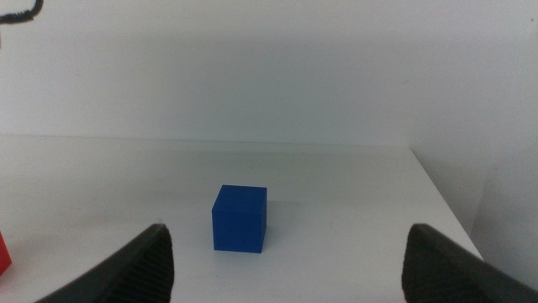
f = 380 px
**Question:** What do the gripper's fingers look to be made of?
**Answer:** Dark plastic or rubber, by the look of them

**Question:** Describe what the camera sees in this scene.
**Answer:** A blue block sits on a plain white surface with pale walls behind and to the right. Part of a red object shows at the left edge, and a dark curved piece is visible in the top left corner. Two dark gripper fingers reach in from the bottom of the view.

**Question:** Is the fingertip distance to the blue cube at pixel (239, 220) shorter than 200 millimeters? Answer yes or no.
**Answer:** No.

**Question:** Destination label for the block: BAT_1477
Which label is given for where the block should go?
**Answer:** BAT_1477

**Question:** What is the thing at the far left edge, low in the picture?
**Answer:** It is a red object, only partly in view, so its full shape can't be seen.

